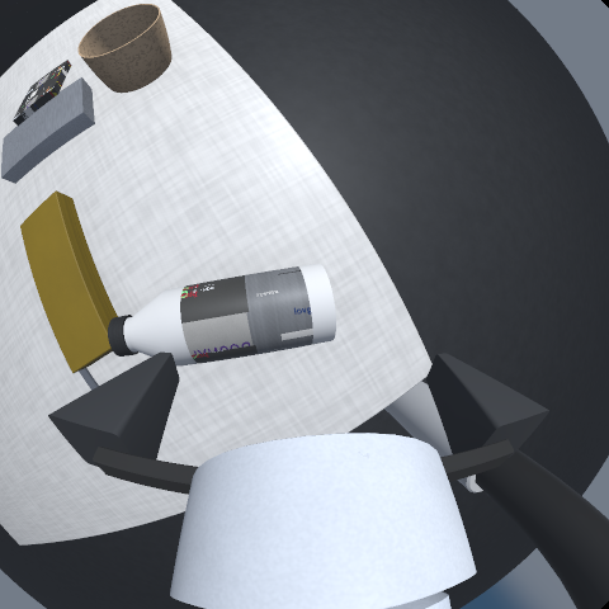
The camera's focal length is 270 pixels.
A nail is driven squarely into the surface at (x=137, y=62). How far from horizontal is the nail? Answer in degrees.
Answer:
2
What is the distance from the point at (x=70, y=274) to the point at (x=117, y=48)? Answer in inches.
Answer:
7.8
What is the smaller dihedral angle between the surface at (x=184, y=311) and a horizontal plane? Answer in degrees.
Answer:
24
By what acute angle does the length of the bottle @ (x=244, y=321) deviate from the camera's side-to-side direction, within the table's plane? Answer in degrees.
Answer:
9
